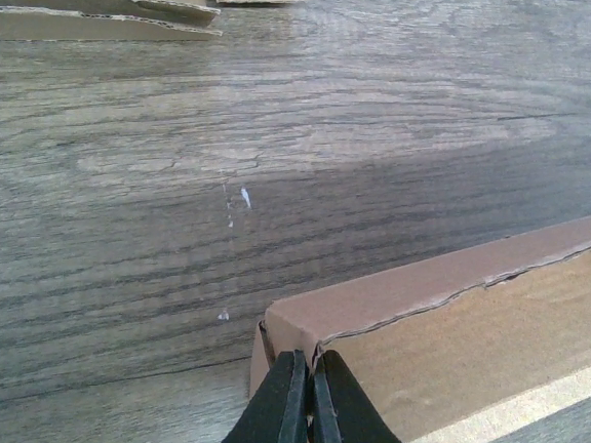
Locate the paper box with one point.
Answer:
[467,327]

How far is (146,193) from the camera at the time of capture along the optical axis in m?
0.21

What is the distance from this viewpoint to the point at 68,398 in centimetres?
17.4

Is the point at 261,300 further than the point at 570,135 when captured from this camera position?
No

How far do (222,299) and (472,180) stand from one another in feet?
0.57

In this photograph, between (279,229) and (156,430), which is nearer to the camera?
(156,430)

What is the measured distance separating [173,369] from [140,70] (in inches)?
6.40

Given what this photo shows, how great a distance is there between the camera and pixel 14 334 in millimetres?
177

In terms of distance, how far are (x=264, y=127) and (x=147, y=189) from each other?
0.244 feet

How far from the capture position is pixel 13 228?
0.19m

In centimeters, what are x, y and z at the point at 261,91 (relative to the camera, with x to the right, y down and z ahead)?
(-2.0, -7.8, 24.2)

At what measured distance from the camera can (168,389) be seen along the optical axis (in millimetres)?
183

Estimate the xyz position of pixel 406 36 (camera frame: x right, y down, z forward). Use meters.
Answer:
(0.079, -0.131, 0.283)

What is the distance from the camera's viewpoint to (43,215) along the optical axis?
0.19 metres

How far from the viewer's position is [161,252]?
0.659 feet

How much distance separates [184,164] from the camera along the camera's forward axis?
0.22m

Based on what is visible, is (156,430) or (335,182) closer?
(156,430)

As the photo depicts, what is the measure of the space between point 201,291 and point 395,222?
0.383 ft
